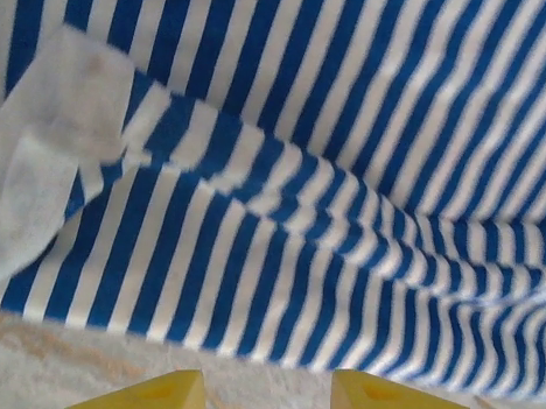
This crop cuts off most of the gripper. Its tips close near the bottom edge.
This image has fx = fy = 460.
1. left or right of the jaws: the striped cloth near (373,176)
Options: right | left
right
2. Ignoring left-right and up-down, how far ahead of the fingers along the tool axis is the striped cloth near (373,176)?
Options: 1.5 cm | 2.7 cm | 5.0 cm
5.0 cm
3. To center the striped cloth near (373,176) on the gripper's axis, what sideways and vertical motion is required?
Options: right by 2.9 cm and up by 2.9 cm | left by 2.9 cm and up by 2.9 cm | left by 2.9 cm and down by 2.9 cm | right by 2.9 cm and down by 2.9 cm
right by 2.9 cm and up by 2.9 cm
